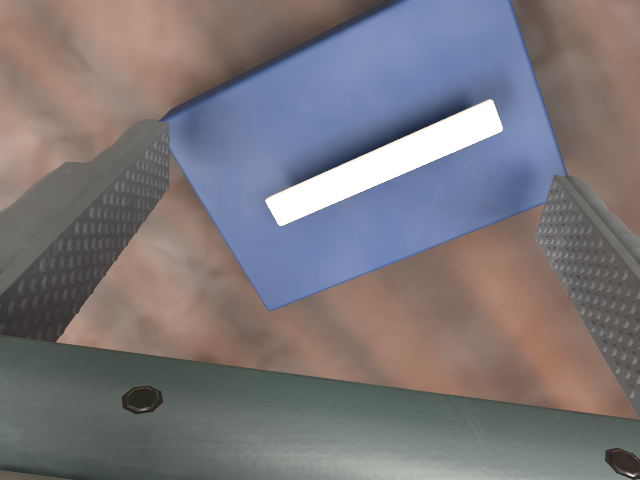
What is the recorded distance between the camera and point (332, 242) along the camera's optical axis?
0.238 m

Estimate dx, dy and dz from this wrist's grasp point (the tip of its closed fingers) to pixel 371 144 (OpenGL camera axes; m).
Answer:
(0.006, 0.014, -0.012)

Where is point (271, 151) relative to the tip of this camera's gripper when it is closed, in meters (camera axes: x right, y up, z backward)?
(-0.031, 0.012, -0.015)

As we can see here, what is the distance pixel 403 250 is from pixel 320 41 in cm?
8.5

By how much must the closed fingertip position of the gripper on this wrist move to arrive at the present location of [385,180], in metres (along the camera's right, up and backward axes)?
(0.010, 0.001, -0.004)

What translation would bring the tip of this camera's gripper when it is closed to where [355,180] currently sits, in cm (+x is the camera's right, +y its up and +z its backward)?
(0.0, 0.1, -0.4)

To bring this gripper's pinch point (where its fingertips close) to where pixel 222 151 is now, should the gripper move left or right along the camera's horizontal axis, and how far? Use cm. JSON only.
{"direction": "left", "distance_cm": 4.9}

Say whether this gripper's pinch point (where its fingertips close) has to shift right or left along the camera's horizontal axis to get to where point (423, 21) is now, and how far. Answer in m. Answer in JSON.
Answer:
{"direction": "right", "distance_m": 0.022}

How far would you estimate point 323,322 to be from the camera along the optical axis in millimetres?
281

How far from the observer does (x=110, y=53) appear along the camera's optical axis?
0.231 metres

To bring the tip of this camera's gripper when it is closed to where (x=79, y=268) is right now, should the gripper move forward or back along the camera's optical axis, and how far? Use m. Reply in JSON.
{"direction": "back", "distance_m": 0.067}

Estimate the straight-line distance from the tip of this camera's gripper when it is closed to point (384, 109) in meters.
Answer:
0.029

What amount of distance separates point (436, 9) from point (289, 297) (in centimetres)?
12.3

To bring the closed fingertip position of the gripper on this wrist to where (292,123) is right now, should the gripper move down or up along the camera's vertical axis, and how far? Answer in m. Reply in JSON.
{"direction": "up", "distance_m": 0.022}

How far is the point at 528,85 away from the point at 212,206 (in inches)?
4.84

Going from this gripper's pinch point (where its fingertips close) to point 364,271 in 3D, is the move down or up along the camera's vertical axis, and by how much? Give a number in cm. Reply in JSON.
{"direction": "down", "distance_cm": 3.3}

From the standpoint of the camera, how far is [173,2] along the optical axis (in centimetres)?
22.1

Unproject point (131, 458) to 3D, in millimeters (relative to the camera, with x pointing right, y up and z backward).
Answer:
(-20, -23, -64)

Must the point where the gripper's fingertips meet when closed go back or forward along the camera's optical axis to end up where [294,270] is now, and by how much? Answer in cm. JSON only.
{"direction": "forward", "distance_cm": 3.7}

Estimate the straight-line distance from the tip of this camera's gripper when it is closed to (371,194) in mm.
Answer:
22
